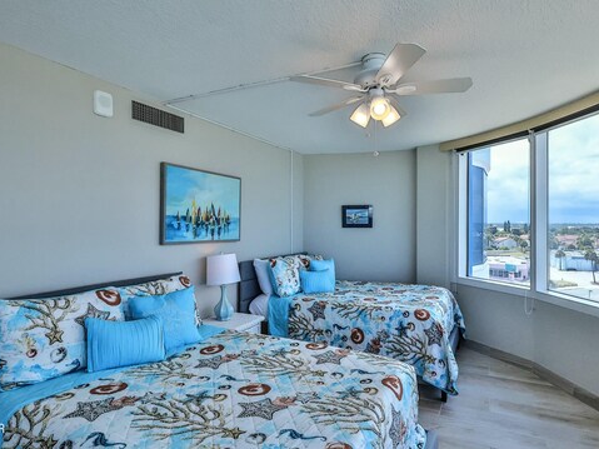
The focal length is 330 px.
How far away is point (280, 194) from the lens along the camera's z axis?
14.9ft

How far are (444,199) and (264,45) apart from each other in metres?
3.10

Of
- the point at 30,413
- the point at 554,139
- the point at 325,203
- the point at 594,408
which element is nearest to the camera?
the point at 30,413

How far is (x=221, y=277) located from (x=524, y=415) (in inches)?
107

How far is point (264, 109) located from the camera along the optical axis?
303cm

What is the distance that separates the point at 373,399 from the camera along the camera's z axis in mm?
1482

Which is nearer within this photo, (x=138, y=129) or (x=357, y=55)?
(x=357, y=55)

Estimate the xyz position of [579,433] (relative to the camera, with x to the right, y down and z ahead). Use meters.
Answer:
(2.00, 1.48, 2.25)

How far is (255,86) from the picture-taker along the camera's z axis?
2516mm

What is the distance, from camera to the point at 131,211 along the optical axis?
8.78 ft

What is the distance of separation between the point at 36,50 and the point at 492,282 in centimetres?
450

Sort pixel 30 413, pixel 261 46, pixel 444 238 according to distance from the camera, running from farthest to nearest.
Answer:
1. pixel 444 238
2. pixel 261 46
3. pixel 30 413

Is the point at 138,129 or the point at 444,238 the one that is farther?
the point at 444,238

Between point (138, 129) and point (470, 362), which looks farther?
point (470, 362)

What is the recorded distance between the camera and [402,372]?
1.81 metres

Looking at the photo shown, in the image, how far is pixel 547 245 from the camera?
10.6 ft

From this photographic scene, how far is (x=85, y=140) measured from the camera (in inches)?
93.9

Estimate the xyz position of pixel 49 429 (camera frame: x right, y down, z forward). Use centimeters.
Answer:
(-98, 81, 139)

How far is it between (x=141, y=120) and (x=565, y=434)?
154 inches

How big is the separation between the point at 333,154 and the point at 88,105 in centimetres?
322

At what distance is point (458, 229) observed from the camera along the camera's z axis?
4.07 m

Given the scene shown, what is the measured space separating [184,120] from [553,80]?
2.99 meters

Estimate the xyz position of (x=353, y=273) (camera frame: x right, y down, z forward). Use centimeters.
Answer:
(80, 71, 486)
